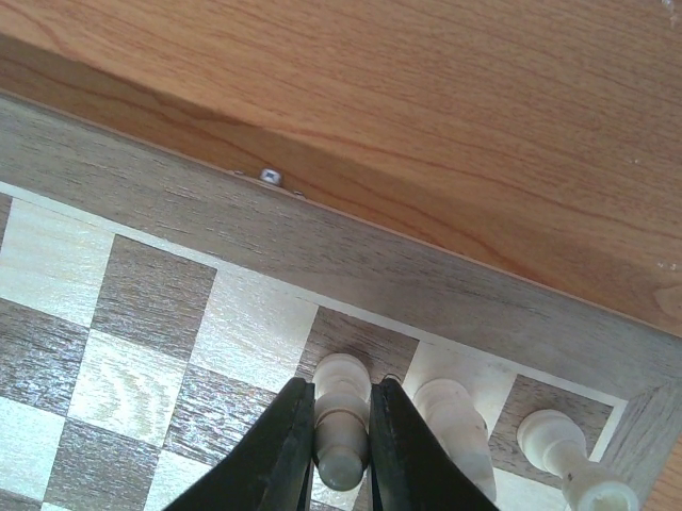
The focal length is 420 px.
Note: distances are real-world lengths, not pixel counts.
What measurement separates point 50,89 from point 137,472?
0.414 ft

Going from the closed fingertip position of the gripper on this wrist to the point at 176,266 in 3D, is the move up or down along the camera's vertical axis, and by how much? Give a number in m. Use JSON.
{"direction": "up", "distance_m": 0.030}

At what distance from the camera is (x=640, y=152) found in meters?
0.14

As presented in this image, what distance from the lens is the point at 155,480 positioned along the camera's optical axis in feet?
0.42

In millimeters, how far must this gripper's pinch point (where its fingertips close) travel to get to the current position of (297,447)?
21

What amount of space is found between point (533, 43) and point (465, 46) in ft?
0.07

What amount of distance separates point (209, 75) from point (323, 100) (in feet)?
0.12

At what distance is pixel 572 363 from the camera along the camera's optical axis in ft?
0.40

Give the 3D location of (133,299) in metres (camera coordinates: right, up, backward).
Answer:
(-0.060, -0.013, -0.120)

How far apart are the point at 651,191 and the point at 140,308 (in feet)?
0.54

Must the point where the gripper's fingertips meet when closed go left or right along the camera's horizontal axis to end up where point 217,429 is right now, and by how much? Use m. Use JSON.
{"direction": "left", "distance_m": 0.038}

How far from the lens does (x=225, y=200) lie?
11.5cm

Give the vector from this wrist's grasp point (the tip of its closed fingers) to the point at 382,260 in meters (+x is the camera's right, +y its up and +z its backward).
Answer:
(0.010, 0.032, -0.022)

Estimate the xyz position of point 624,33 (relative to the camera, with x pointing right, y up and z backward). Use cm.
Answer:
(8.9, 7.0, -13.0)

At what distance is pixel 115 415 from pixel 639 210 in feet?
0.59

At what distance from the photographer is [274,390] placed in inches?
4.85

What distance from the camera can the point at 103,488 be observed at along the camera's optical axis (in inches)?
5.07

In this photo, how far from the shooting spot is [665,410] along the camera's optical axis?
122mm

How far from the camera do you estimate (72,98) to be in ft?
0.45

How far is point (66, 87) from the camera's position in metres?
0.14

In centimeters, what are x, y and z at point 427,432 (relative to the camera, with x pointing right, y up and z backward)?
(1.4, -2.9, -6.9)

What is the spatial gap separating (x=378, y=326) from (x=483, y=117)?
75 millimetres
